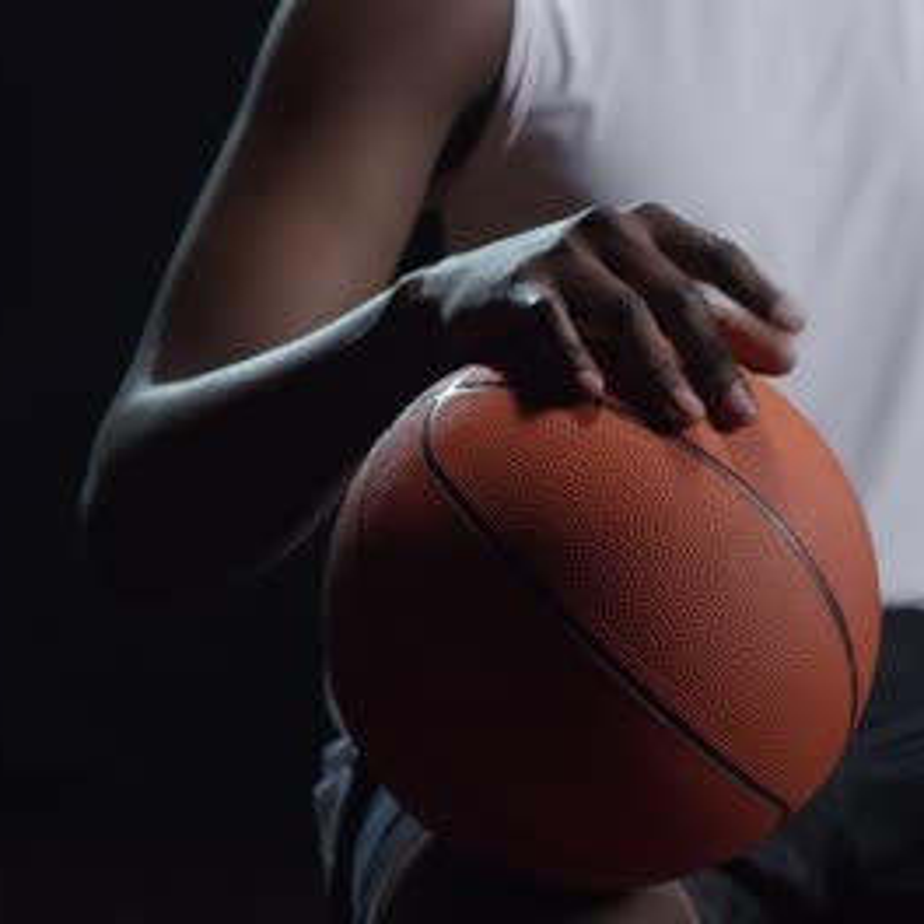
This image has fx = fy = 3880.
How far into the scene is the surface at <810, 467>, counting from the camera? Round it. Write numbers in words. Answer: One hundred seventy-five centimetres
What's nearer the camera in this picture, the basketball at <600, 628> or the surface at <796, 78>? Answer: The basketball at <600, 628>
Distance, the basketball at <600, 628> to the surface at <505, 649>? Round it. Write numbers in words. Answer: Four centimetres
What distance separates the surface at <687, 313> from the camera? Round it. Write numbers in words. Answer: One hundred sixty-six centimetres
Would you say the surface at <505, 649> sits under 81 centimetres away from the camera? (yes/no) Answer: No
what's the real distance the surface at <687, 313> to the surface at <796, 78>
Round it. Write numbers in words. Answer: Forty-four centimetres
